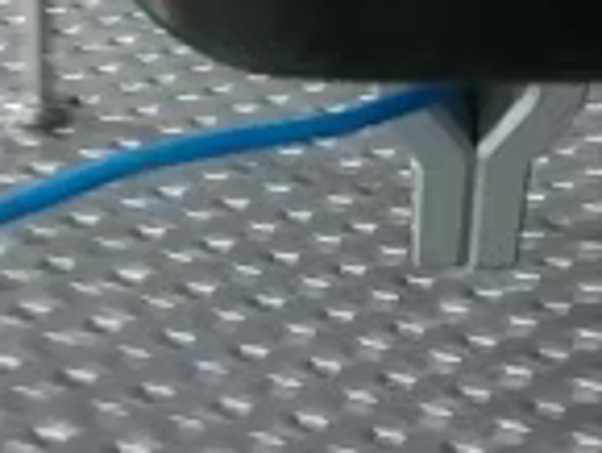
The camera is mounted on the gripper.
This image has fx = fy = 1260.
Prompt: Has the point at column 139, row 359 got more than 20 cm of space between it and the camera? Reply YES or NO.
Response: YES

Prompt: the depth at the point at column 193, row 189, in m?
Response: Somewhere near 0.393 m.

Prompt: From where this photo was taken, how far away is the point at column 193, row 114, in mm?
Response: Approximately 423 mm.

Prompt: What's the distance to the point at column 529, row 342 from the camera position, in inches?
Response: Estimated at 13.9 in.

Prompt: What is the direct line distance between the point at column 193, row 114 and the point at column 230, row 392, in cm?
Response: Best guess: 12.5 cm.

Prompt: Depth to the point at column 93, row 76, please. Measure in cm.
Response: 43.6 cm.

